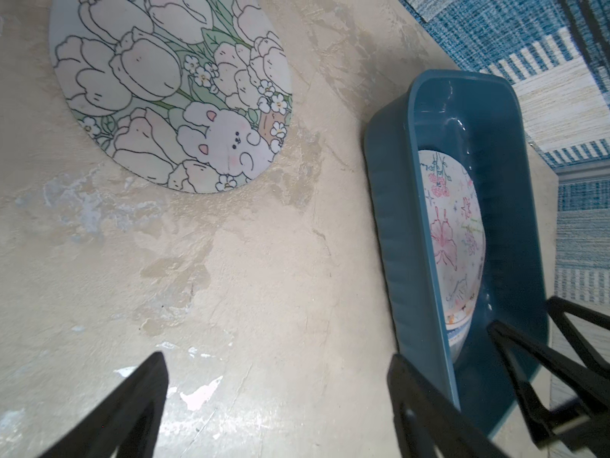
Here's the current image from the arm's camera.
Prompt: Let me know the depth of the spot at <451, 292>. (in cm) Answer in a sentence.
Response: The camera sees the spot at <451, 292> at a depth of 34.9 centimeters.

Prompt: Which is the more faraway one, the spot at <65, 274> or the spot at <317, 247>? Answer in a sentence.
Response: Between the spot at <65, 274> and the spot at <317, 247>, the more distant from the lens is the spot at <317, 247>.

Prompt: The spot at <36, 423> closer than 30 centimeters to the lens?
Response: Yes

